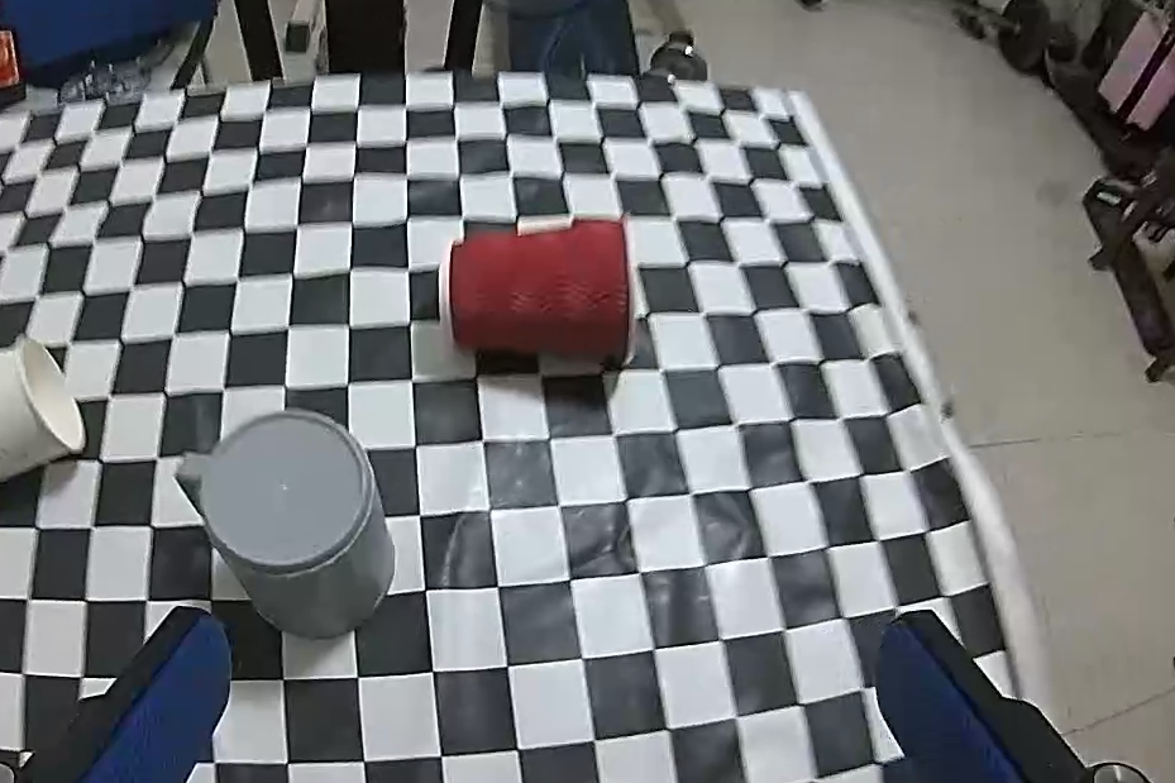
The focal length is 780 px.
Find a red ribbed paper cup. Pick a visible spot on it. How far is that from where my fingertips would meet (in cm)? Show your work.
Where the fingertips would meet: at (557, 608), depth: about 12.9 cm
Red ribbed paper cup: at (510, 290), depth: about 42.5 cm
Forward = object depth - fingertip depth = 42.5 - 12.9 = 29.6 cm
Right of the fingertips: about -2.3 cm
Down from the fingertips: about -9.2 cm
Straight-line distance = sqrt(forward^2 + right^2 + down^2) = sqrt(29.6^2 + (-2.3)^2 + (-9.2)^2) = 31.1 cm
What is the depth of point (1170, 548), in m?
1.276
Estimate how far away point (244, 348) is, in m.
0.455
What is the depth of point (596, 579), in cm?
40.7
